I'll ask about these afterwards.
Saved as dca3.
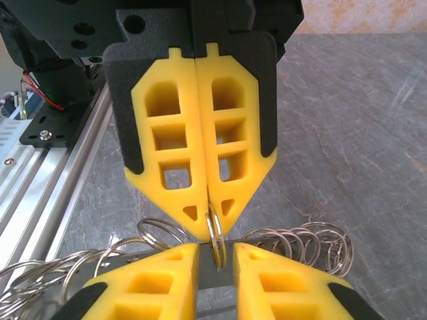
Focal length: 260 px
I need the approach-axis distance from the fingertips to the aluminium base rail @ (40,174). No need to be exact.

20 cm

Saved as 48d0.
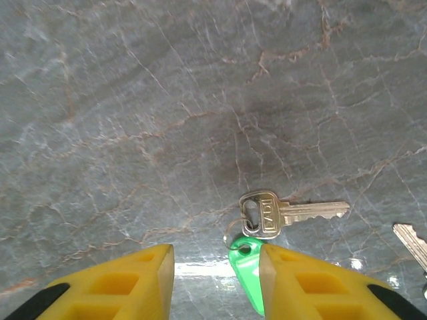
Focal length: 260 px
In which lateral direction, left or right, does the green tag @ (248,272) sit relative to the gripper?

right

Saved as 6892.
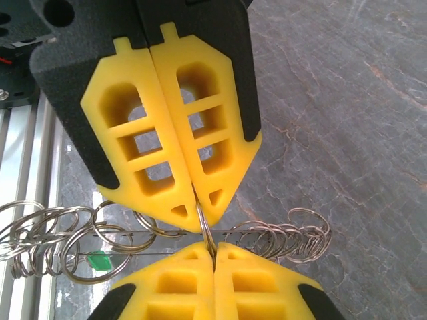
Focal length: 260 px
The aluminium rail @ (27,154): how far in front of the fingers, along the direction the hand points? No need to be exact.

18 cm

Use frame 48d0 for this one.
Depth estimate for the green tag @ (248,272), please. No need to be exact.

14 cm

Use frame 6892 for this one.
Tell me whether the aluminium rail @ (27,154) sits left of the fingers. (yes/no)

yes

